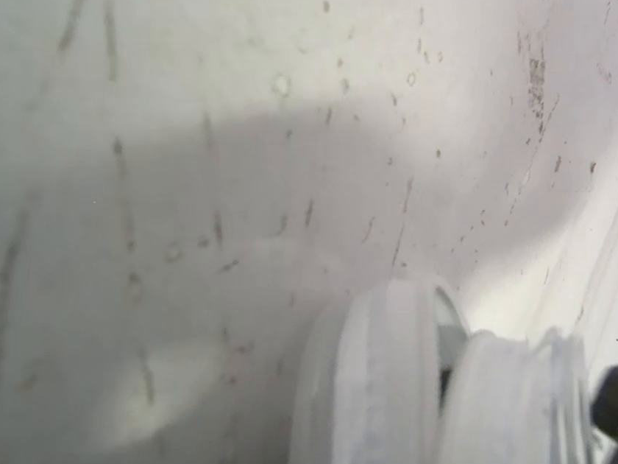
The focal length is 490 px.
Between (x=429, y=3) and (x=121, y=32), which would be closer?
(x=121, y=32)

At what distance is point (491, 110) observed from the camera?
131 mm

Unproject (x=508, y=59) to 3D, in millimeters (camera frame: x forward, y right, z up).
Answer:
(133, 58, 47)

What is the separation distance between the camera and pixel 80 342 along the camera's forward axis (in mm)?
72

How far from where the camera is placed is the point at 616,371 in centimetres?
9.8

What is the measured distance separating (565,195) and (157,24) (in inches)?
6.17

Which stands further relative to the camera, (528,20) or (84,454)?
(528,20)

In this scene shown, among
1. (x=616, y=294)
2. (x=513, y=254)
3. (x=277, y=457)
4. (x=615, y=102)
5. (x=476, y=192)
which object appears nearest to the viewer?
(x=277, y=457)

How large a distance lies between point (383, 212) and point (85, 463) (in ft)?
0.202

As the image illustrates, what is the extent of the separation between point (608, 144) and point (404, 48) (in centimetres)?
16.0

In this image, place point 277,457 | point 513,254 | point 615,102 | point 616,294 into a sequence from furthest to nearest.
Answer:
point 616,294 > point 615,102 > point 513,254 > point 277,457

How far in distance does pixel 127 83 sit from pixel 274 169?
2.4 cm

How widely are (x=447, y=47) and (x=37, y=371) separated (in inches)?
3.73

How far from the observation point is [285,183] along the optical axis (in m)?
0.088

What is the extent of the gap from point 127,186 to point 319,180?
1.26 inches

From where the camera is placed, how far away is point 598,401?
0.101 metres

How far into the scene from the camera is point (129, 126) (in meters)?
0.071

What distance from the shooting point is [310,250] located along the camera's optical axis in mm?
94

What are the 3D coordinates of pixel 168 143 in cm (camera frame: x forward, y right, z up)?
(7.4, -1.8, 1.1)

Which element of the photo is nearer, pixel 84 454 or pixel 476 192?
pixel 84 454

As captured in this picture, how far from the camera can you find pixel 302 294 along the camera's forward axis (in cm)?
9.4

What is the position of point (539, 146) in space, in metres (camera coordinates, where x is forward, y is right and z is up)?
(0.154, 0.077, 0.027)

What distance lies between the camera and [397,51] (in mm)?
101
